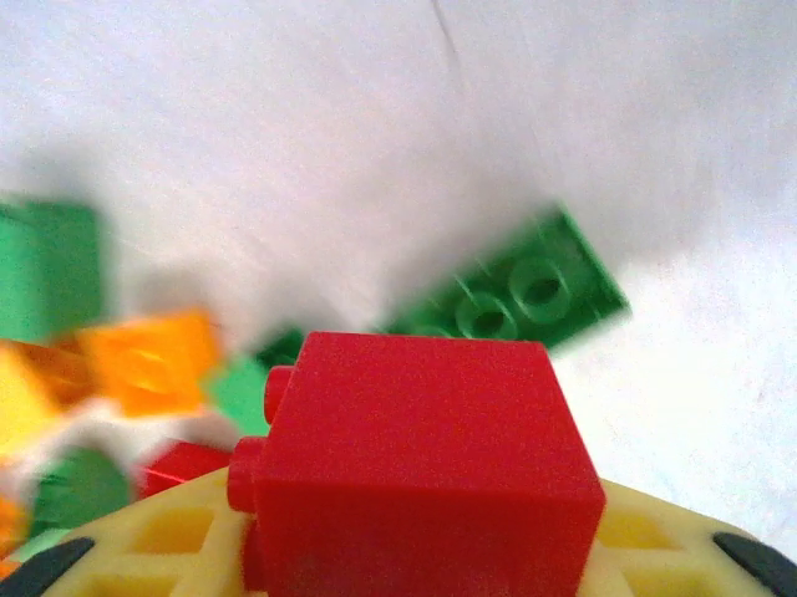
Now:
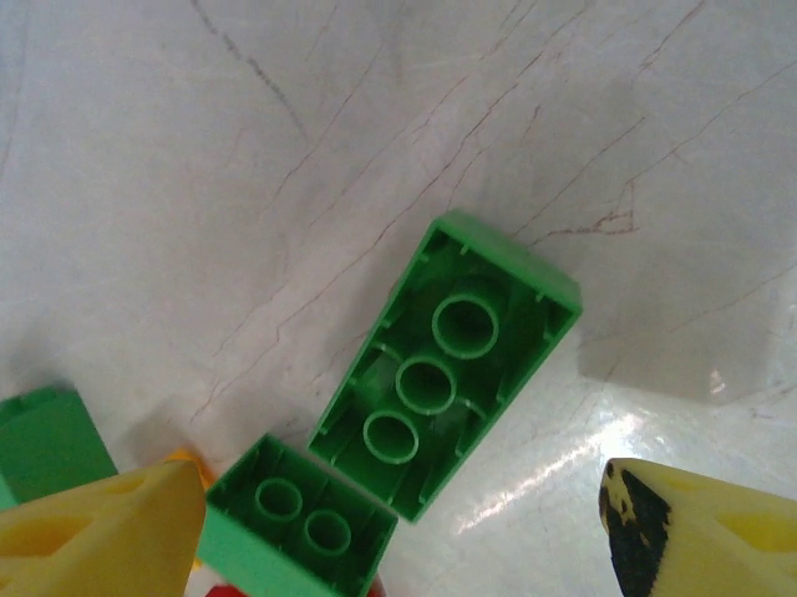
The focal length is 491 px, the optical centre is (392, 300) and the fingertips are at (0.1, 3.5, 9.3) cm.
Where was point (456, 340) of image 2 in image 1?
[525, 294]
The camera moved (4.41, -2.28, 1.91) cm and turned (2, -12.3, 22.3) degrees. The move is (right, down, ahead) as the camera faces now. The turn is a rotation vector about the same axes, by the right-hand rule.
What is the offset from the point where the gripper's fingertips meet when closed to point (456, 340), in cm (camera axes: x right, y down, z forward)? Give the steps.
In image 1: (525, 294)
Lens distortion: small
Corrected for the turn = (525, 294) rotated by (-2, 12.3, -22.3) degrees = (634, 235)
Shift in x = 634 - 456 = 178 px
Pixels from centre = 634 - 392 = 242 px
Depth = (focal length * move right - pixels from centre * move ahead) / shift = (491 * 4.41 - 242 * 1.91) / 178 = (2165.31 - 462.22) / 178 = 1703.09 / 178 = 9.6 cm
Right of the camera = (x - centre x) * depth / focal length = (456 - 392) * 9.6 / 491 = 1.3 cm
Down from the camera = (y - centre y) * depth / focal length = (340 - 300) * 9.6 / 491 = 0.8 cm
Offset = (right, down, depth) - fingertips = (1.3, 0.8, 9.6) - (0.1, 3.5, 9.3) = (1.2, -2.7, 0.3) cm
Between the fingers? no
